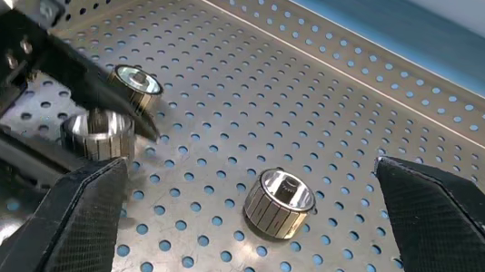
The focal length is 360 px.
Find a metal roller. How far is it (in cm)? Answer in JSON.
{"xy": [280, 200], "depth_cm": 19.4}
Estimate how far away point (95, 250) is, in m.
0.077
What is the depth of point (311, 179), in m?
0.246
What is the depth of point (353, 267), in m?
0.208
